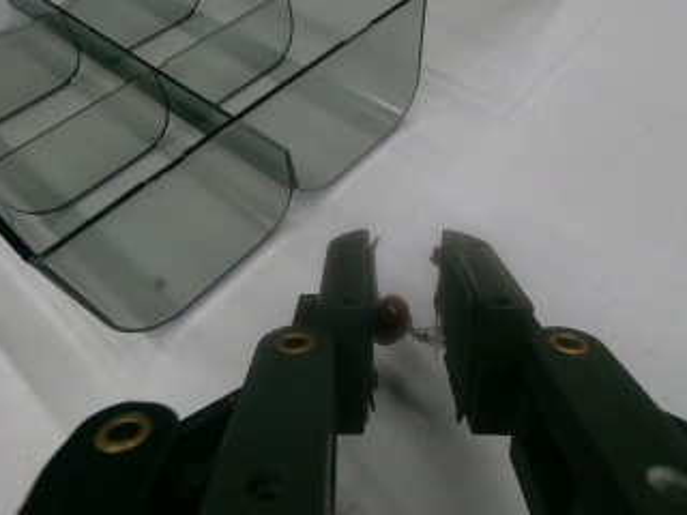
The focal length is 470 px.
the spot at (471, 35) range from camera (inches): 7.6
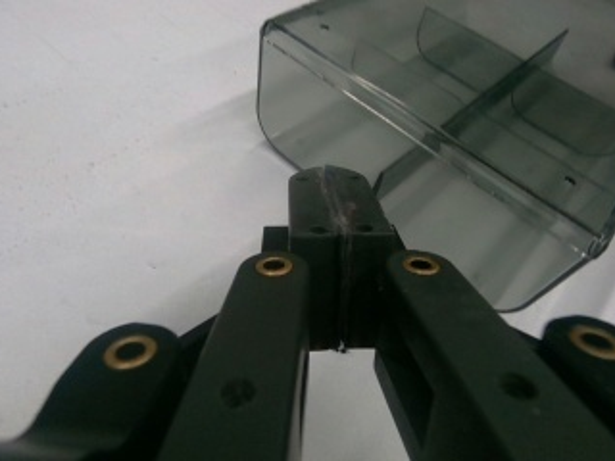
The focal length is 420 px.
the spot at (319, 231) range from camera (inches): 3.4
